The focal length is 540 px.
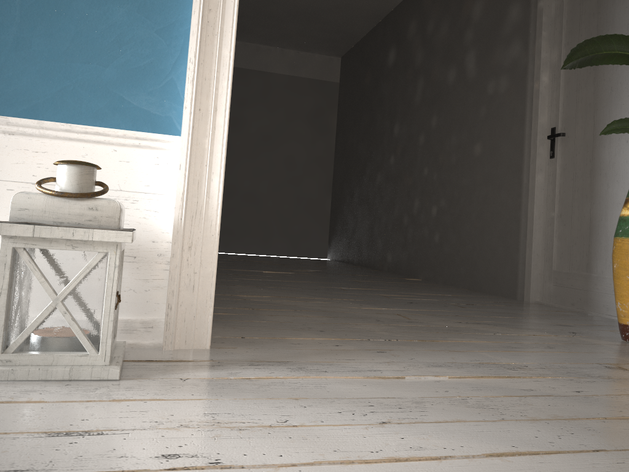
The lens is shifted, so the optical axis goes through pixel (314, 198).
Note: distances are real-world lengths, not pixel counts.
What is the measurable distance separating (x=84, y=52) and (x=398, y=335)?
54.7 inches

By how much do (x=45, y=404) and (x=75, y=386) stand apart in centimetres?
11

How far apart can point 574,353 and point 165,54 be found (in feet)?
5.44

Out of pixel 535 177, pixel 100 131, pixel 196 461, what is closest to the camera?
pixel 196 461

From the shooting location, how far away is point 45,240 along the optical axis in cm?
116

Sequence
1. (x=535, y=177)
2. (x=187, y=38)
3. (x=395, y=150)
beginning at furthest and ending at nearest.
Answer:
1. (x=395, y=150)
2. (x=535, y=177)
3. (x=187, y=38)

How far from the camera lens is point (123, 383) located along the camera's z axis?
1.16 m

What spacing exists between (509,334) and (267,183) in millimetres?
5785

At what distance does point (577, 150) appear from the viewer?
11.3 feet

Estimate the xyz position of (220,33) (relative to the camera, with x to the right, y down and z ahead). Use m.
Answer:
(-0.27, -0.48, 1.58)

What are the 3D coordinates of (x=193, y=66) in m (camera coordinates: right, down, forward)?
(-0.34, -0.38, 1.54)

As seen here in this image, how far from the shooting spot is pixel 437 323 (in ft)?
7.69

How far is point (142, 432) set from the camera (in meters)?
0.88

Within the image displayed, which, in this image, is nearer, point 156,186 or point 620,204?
point 156,186

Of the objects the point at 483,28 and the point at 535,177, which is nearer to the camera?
the point at 535,177

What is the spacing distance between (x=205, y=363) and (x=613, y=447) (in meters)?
0.91

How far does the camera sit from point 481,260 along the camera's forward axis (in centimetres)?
413

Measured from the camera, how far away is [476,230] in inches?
166

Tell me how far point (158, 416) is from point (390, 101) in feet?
17.9

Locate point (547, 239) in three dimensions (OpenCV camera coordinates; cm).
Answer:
(155, 27, 360)

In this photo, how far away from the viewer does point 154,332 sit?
4.97 ft

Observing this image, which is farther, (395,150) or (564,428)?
(395,150)

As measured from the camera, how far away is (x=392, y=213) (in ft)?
19.0
